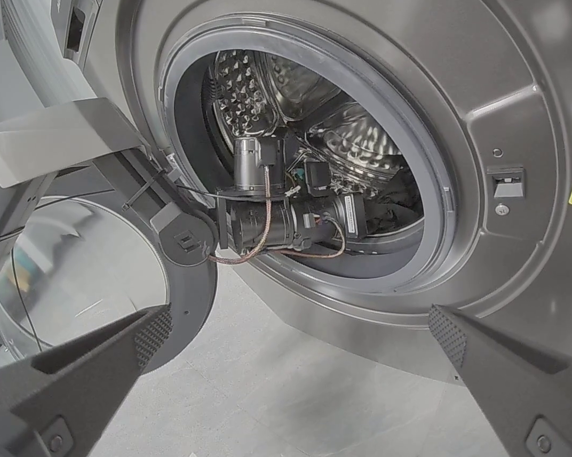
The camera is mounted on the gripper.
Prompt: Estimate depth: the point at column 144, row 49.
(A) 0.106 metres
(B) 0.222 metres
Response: B

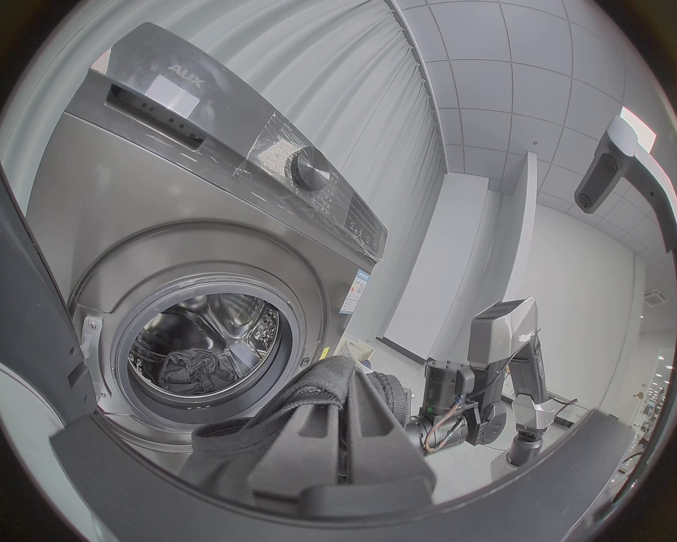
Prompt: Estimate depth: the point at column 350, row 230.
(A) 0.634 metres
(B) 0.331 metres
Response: B

